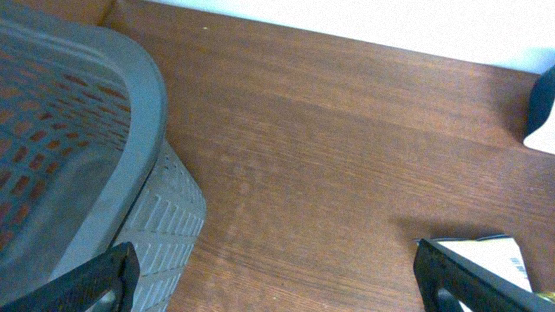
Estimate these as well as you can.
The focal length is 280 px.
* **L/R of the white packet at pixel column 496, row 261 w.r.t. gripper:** right
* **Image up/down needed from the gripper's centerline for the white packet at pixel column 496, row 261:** down
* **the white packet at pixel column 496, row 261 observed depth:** 0.35 m
